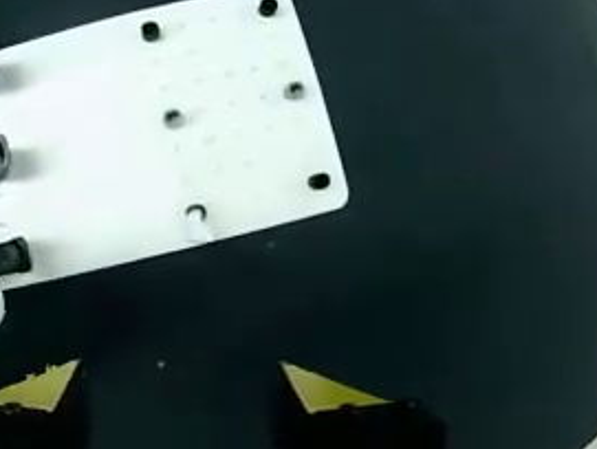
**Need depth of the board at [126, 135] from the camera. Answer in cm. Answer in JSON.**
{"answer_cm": 27.0}

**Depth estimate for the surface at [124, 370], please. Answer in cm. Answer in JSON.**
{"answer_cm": 28.0}

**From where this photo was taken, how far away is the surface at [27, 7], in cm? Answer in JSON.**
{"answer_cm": 25.7}

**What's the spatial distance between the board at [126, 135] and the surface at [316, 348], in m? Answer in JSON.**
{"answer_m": 0.189}

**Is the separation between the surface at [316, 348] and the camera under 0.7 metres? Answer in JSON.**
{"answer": true}

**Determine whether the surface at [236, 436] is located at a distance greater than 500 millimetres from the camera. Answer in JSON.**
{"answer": false}

